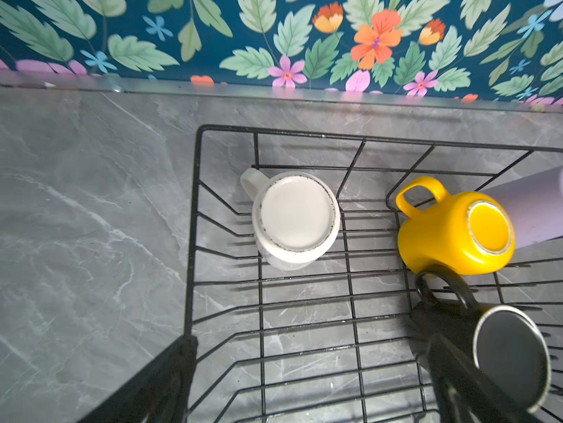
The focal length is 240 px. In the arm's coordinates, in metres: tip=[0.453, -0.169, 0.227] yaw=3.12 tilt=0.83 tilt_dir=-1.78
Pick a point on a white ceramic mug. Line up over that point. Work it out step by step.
White ceramic mug: pixel (296, 216)
Where the gripper would land: (274, 321)
Gap right in the picture ≈ 0.007 m
Gap up in the picture ≈ 0.087 m
Picture right, in the arm's axes = (cos(yaw), sin(yaw)) = (cos(3.12), sin(3.12)) = (-1.000, 0.022)
Picture up, in the arm's axes = (-sin(yaw), cos(yaw)) = (-0.022, -1.000)
Move = gap right * picture right + gap up * picture up = 0.007 * (-1.000, 0.022) + 0.087 * (-0.022, -1.000) = (-0.009, -0.087) m
Goal = tip + move = (0.453, -0.169) + (-0.009, -0.087) = (0.444, -0.256) m
Length of the move = sqrt((-0.009)^2 + (-0.087)^2) = 0.087 m
Lined up to begin with (within 0.02 m)? 0.087 >= 0.02, so no
